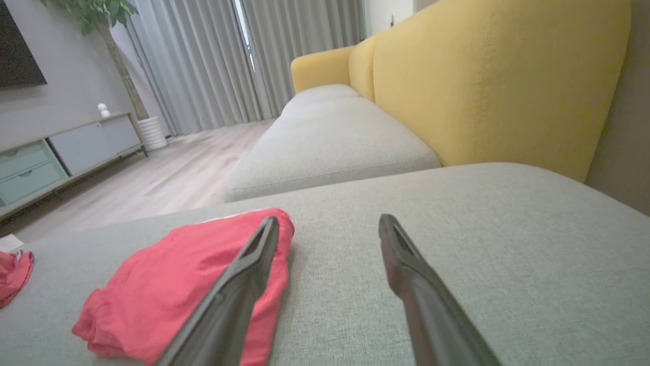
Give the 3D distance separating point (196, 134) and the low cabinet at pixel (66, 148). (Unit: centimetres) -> 168.2 centimetres
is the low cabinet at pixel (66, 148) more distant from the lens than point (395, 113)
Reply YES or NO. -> YES
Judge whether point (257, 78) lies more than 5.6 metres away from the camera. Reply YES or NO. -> NO
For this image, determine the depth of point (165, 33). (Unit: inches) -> 121.0 inches
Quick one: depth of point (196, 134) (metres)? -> 3.432 metres
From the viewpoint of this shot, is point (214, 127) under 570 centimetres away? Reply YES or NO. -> YES
